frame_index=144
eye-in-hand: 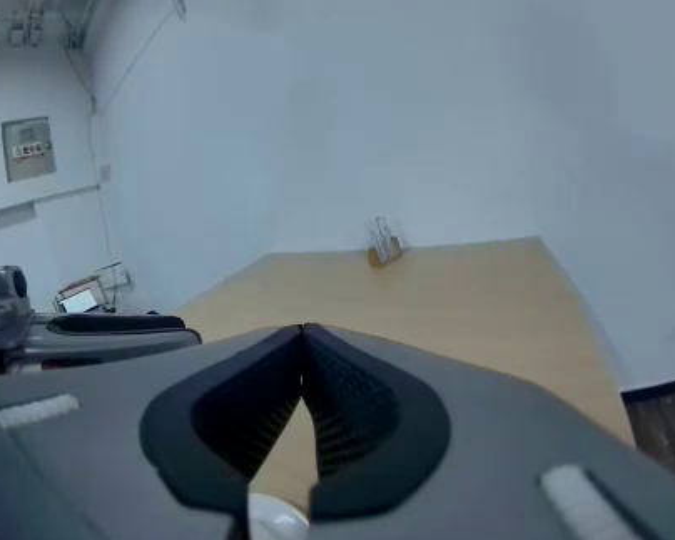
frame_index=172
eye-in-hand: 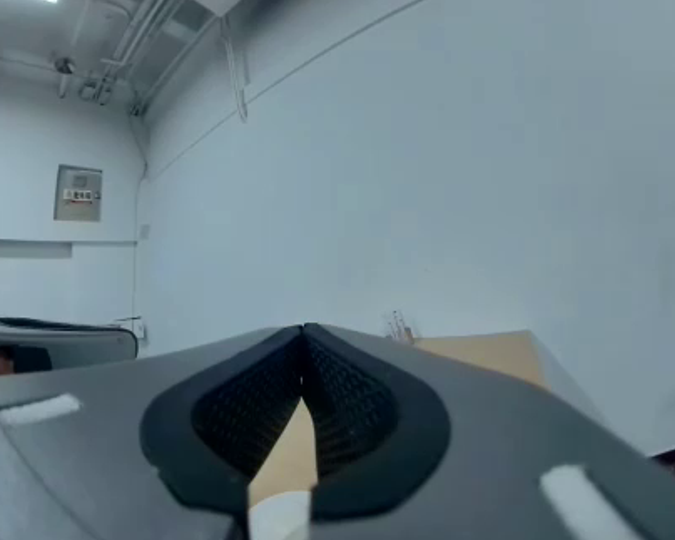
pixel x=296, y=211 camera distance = 109.9cm.
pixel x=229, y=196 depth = 132.4cm.
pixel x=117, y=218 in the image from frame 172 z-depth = 183.3cm.
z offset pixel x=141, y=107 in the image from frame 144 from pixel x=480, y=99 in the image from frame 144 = 53.9cm.
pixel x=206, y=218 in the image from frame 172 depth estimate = 146.1cm.
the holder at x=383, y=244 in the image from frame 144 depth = 67.7cm.
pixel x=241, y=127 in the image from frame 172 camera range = 123.2cm.
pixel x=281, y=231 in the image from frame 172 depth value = 115.4cm.
